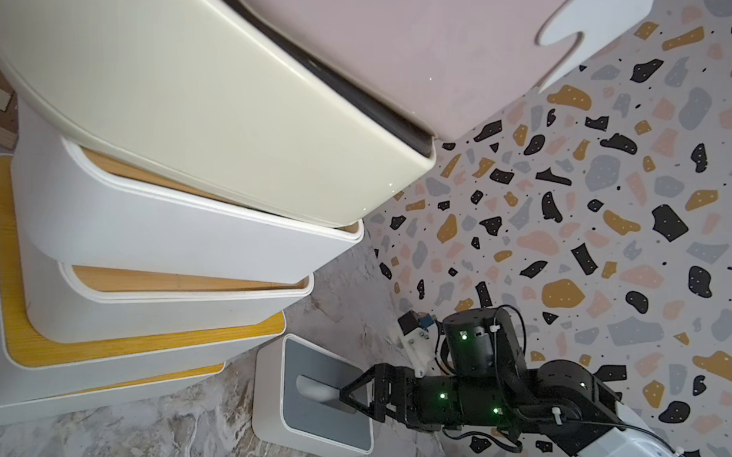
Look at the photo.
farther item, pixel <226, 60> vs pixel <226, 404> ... Pixel <226, 404>
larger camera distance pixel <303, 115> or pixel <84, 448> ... Pixel <84, 448>
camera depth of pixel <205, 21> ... 10cm
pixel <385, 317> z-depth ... 87cm
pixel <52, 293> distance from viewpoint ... 16cm
